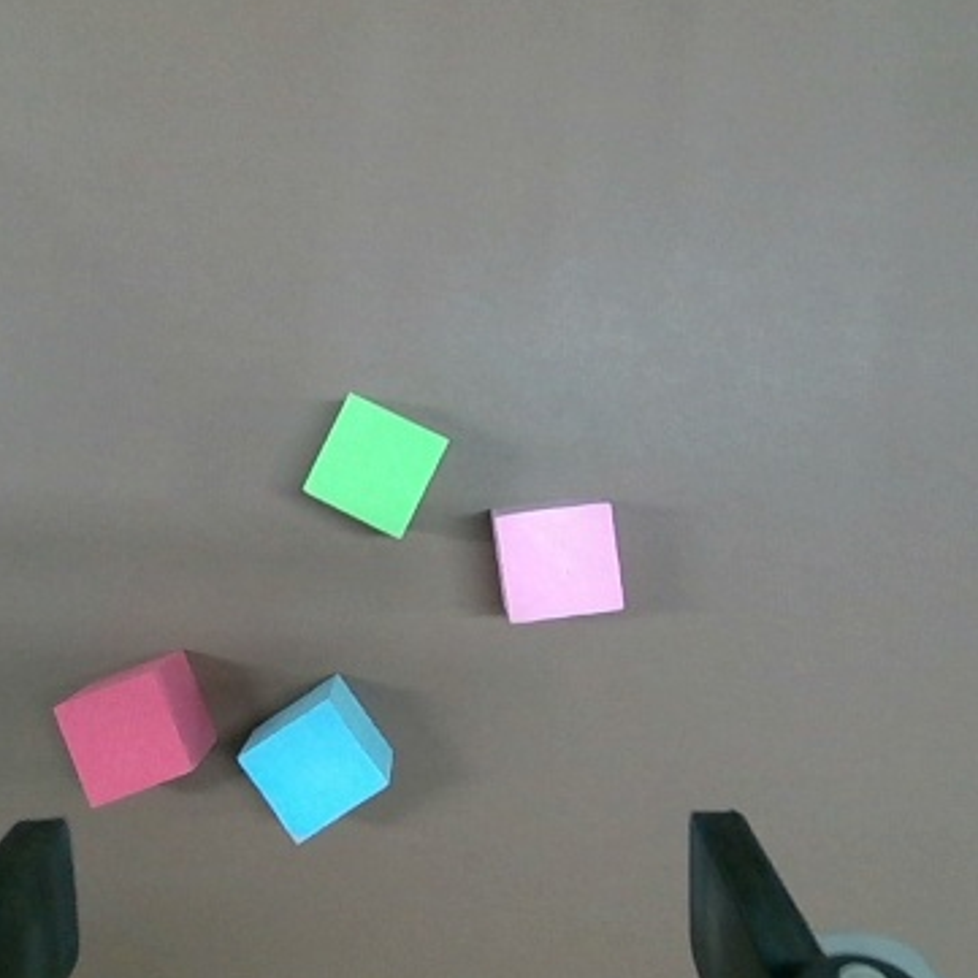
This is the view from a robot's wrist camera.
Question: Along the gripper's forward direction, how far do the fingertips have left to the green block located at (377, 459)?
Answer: approx. 0.404 meters

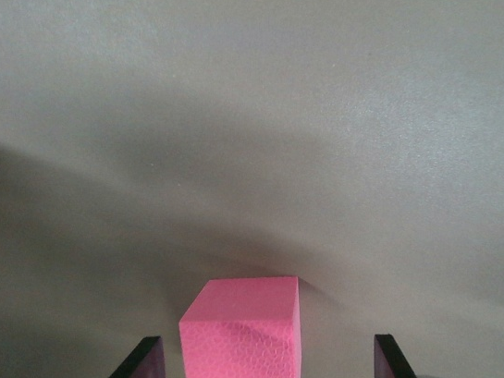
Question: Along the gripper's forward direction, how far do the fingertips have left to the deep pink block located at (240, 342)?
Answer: approx. 0.019 meters

